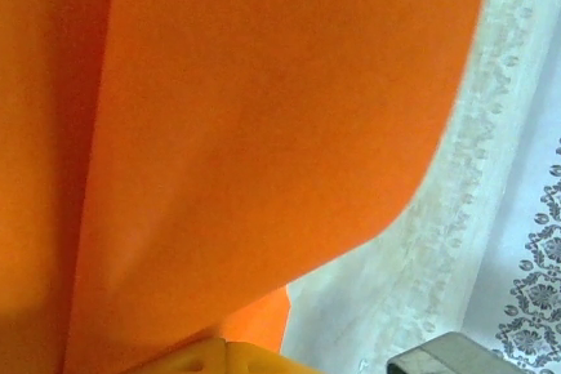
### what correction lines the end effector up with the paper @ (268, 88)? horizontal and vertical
right by 0.5 cm; up by 5.5 cm

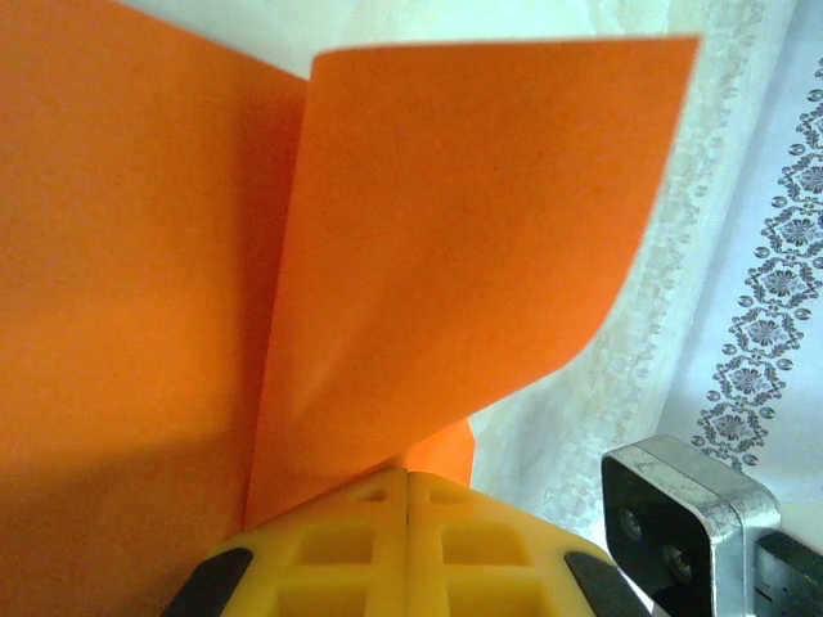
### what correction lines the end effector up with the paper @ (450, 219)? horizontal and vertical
right by 0.5 cm; up by 5.4 cm

